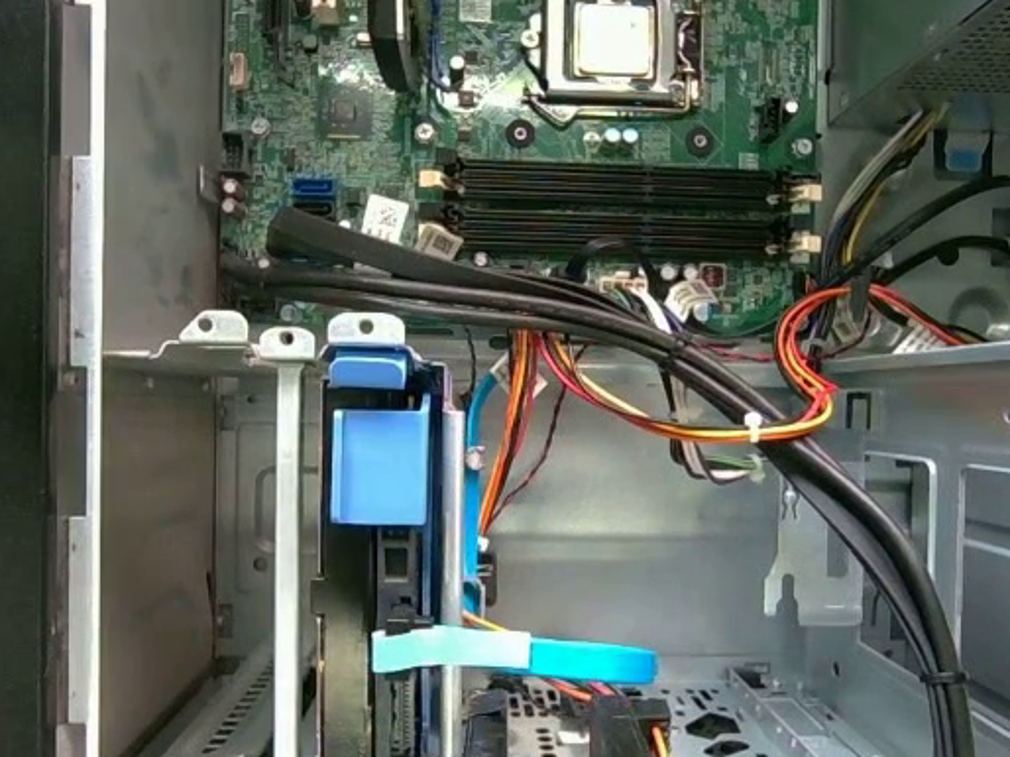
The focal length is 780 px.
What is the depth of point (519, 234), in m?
0.313
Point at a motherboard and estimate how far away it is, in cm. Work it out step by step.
Pixel: (537, 103)
Opposite edges: (224, 135), (814, 135)
Apparent size = 814 - 224 = 590 px
True size ≈ 24.2 cm
Distance from the camera = focal length * true size / apparent size = 780 * 24.2 / 590 = 32.0 cm
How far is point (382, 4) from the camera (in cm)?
24.8
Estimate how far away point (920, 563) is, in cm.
21.8
